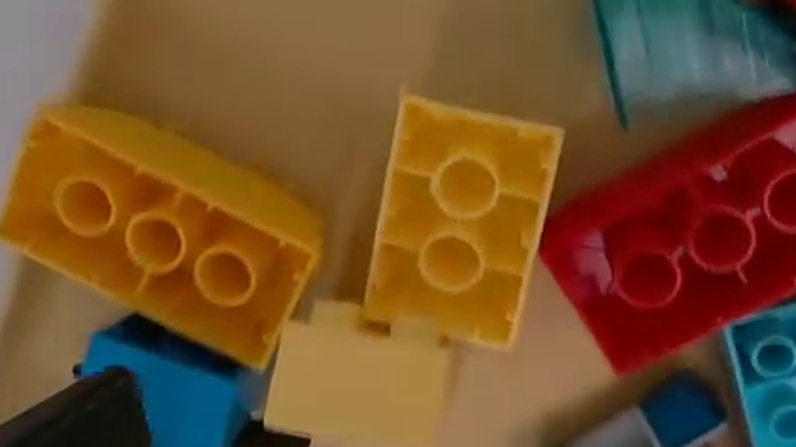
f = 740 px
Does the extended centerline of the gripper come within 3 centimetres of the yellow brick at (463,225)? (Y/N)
Y

